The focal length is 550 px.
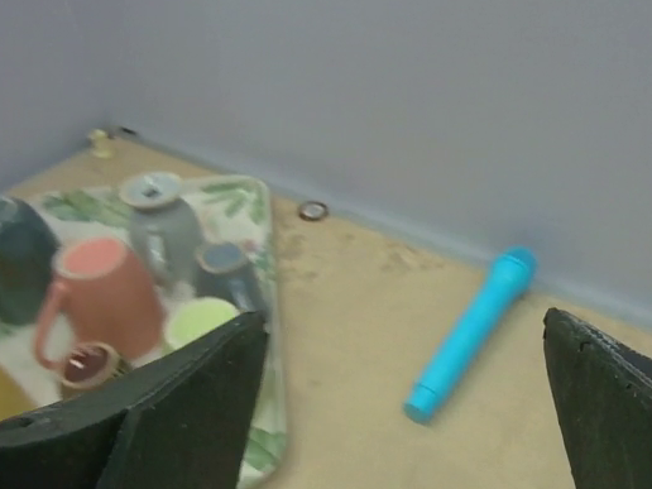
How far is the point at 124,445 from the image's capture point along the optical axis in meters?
0.077

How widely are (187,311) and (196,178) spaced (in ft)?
1.276

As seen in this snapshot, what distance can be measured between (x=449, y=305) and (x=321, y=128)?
273 millimetres

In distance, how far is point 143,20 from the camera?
2.535 ft

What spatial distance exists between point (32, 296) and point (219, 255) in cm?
19.9

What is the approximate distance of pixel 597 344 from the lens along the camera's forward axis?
10.5 centimetres

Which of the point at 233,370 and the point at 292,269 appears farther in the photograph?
the point at 292,269

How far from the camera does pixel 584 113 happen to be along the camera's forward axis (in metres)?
0.483

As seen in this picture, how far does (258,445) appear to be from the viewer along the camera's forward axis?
1.557 feet

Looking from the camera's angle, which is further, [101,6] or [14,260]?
[101,6]

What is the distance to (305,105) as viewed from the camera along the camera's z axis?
0.686 meters

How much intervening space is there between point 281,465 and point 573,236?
0.372 metres

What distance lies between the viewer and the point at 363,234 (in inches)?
27.24

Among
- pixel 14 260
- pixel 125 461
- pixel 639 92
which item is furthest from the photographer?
pixel 14 260

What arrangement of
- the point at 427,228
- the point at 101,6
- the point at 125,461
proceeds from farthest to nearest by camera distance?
the point at 101,6
the point at 427,228
the point at 125,461

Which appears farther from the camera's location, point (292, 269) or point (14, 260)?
point (292, 269)

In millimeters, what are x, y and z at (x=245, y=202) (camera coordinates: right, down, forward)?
(-102, -55, 747)

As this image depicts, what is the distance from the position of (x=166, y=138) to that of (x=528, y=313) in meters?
0.612

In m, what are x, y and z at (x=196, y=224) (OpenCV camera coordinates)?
(-0.140, -0.022, 0.633)

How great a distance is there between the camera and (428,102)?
578 mm

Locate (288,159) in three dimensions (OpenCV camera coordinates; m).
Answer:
(-0.047, -0.114, 0.760)

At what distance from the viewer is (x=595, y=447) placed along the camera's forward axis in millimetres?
101

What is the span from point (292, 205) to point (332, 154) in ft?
0.296
